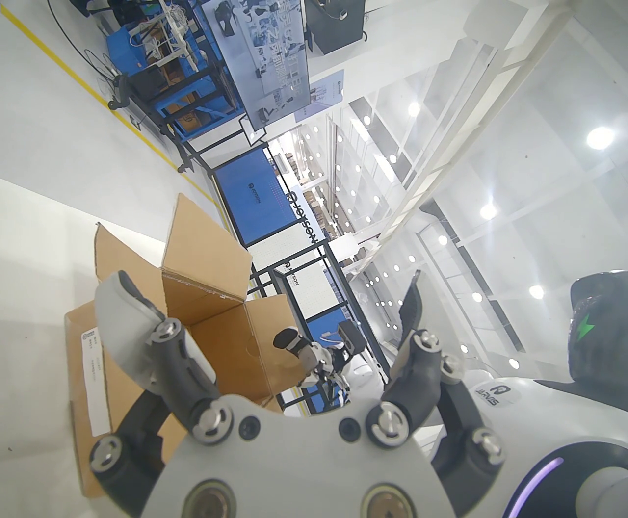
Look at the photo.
Tell me how far into the scene point (x=443, y=128) sits, measured from the camera.
1. 10.98 metres
2. 4.29 metres
3. 6.86 metres
4. 17.55 metres
Answer: 2. 4.29 metres
Is it point (x=140, y=155) or point (x=224, y=198) that's farther from the camera?
1. point (x=224, y=198)
2. point (x=140, y=155)
Answer: 1. point (x=224, y=198)
What distance is point (x=368, y=16) from the camera at?
1. 3.06 metres
2. 4.83 metres
Answer: 1. 3.06 metres
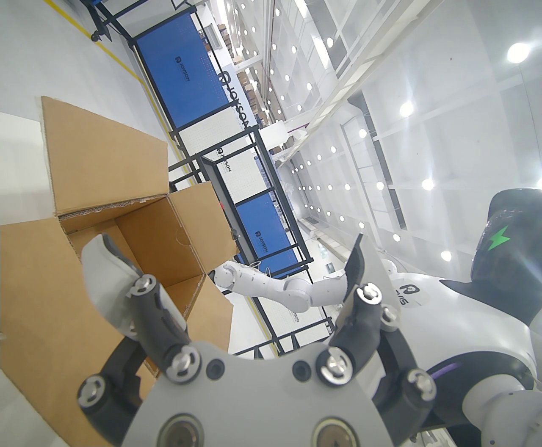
Tell me how far into the scene point (x=139, y=115) sits, measured from the camera.
1. 1.27 metres
2. 2.28 metres
Answer: 2. 2.28 metres
Is it point (x=138, y=210) or point (x=372, y=122) that's farther from the camera?
1. point (x=138, y=210)
2. point (x=372, y=122)
Answer: 2. point (x=372, y=122)
What distance is point (x=203, y=110) from the camera at?
1. 1.94 metres
2. 1.25 metres
3. 3.02 metres
Answer: 3. 3.02 metres
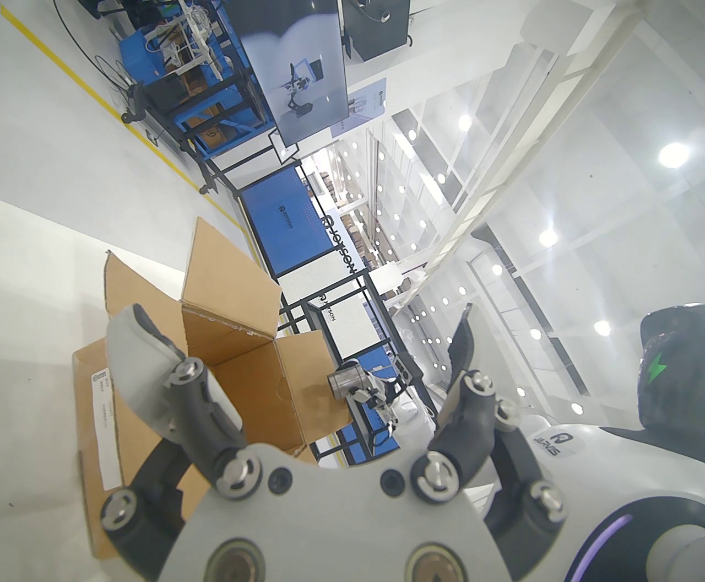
Tell me how far into the scene point (x=287, y=206) sits, measured from the camera.
1. 12.15 metres
2. 6.76 metres
3. 3.76 metres
4. 21.84 metres
Answer: 3. 3.76 metres
Is it point (x=65, y=362) or point (x=505, y=202) that's farther from the camera?
1. point (x=65, y=362)
2. point (x=505, y=202)
Answer: 2. point (x=505, y=202)
What distance is point (x=137, y=116) from the camera at?
1. 3.67 metres
2. 7.29 metres
3. 1.85 metres
4. 14.49 metres
Answer: 3. 1.85 metres
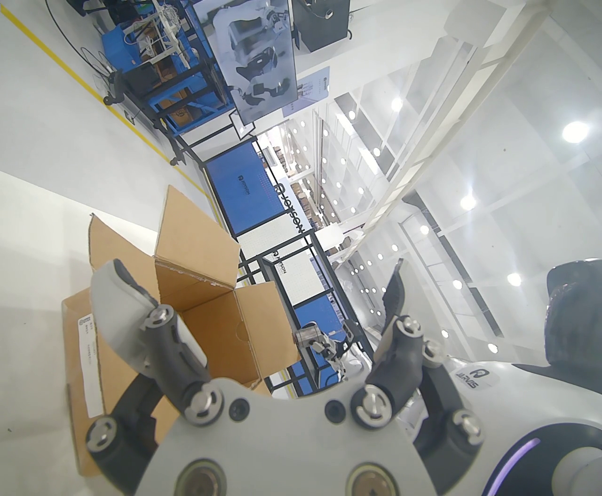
Tell me how far into the scene point (x=199, y=335) sits, measured from the camera.
1. 0.22 metres
2. 0.90 metres
3. 0.56 metres
4. 0.35 metres
Answer: 3. 0.56 metres
Is it point (x=198, y=321) or point (x=455, y=191) that's farther from the camera?
1. point (x=198, y=321)
2. point (x=455, y=191)
Answer: 2. point (x=455, y=191)
What distance is point (x=480, y=202) from the camera at?
1. 4.21 metres
2. 9.27 metres
3. 1.92 metres
4. 0.87 metres
Answer: 1. 4.21 metres
